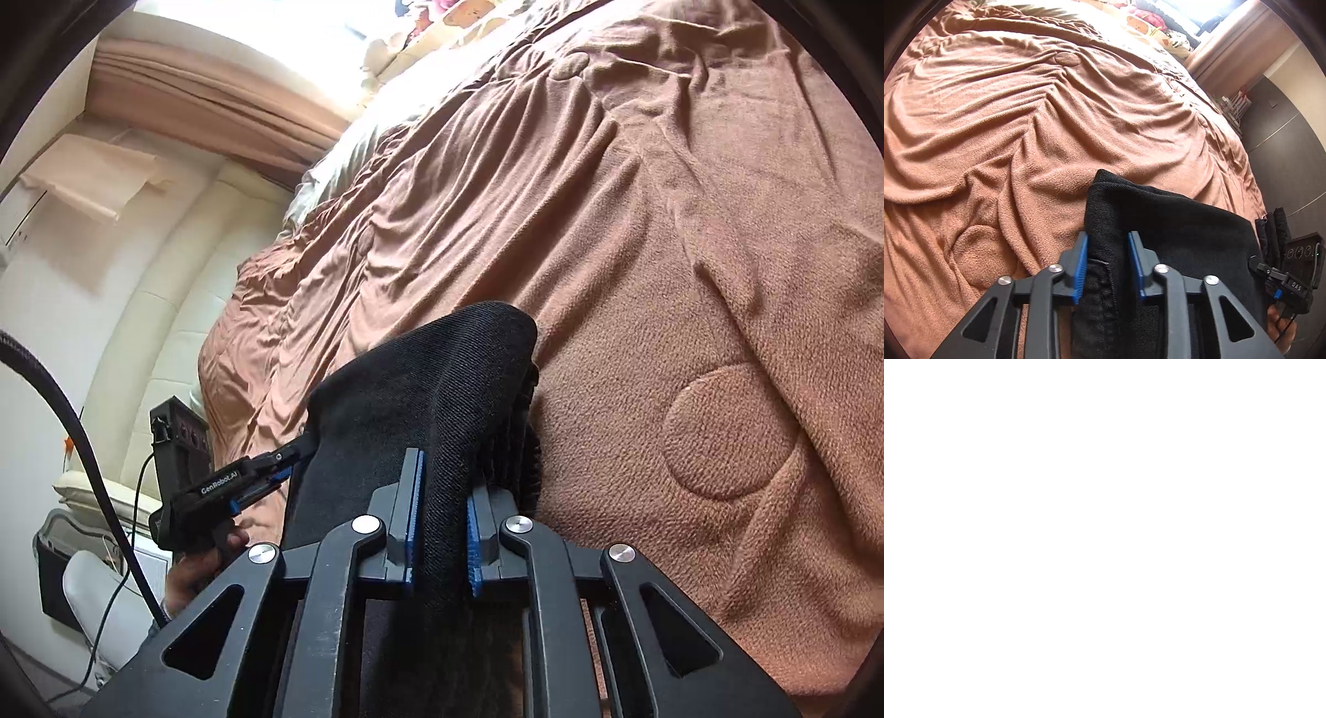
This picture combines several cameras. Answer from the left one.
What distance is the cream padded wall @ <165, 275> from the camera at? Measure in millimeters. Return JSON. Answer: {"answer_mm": 1034}
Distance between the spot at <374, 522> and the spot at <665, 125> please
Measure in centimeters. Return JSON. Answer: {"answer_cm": 24.2}
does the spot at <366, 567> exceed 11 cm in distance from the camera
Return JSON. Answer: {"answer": false}
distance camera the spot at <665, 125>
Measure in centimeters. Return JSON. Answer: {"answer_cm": 13.0}
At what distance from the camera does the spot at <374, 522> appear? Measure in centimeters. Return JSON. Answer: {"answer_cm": 8.1}
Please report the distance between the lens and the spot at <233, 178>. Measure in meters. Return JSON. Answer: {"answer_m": 1.266}
